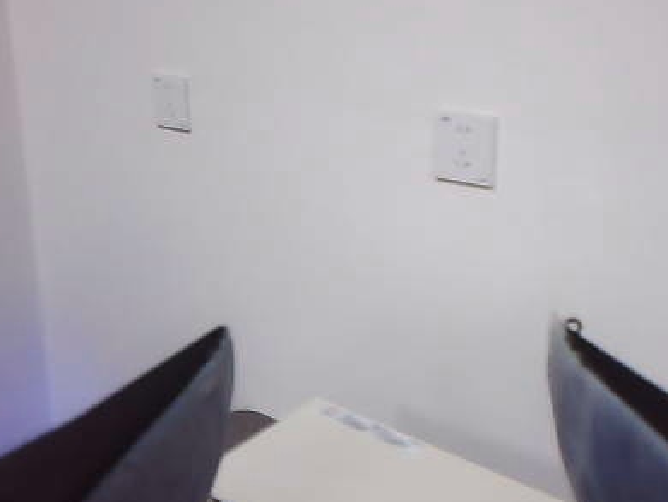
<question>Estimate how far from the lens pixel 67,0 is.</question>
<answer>Looks like 1340 mm.</answer>
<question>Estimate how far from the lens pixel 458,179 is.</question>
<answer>Looks like 961 mm.</answer>
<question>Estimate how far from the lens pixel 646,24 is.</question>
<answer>Looks like 767 mm.</answer>
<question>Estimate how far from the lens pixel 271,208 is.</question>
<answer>Looks like 1171 mm.</answer>
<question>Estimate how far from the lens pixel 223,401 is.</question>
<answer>Looks like 125 mm.</answer>
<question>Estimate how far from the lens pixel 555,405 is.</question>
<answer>Looks like 125 mm.</answer>
